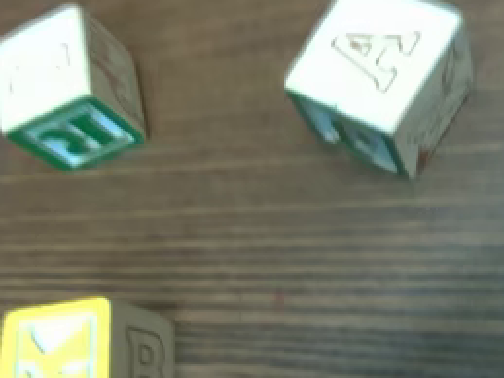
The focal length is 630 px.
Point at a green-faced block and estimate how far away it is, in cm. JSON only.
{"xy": [65, 71], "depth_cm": 16.8}
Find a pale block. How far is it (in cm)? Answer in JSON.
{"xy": [382, 73], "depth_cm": 13.4}
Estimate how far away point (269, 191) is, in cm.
17.0
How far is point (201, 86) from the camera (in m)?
0.19
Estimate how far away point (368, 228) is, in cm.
15.7
